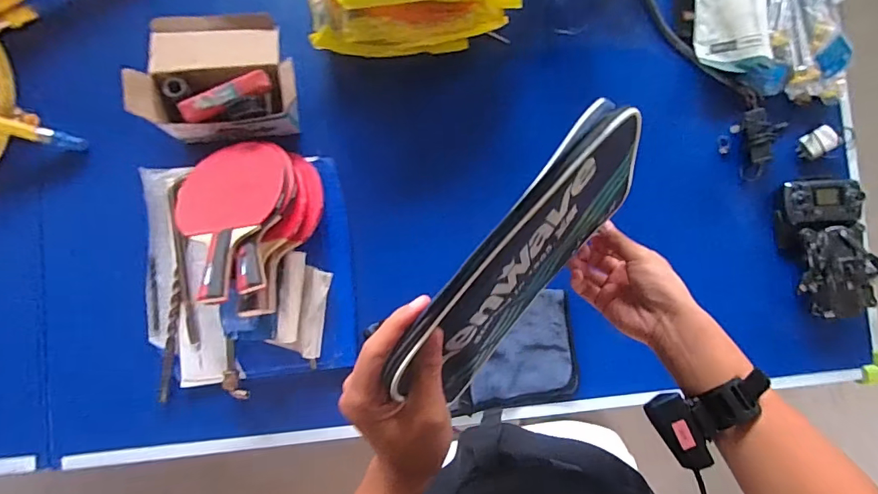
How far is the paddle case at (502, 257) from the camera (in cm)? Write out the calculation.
Edge pixels: (638, 109), (398, 401)
Real size: about 31.1 cm
Apparent size = sqrt((638 - 398)^2 + (401 - 109)^2) = 378 px
Focal length: about 460 px
Distance from the camera = focal length * real size / apparent size = 460 * 31.1 / 378 = 37.8 cm
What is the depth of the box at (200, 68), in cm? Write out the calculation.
Edge pixels: (120, 77), (295, 77)
Real size: about 25.8 cm
Apparent size = 295 - 120 = 175 px
Distance from the camera = focal length * real size / apparent size = 460 * 25.8 / 175 = 67.8 cm
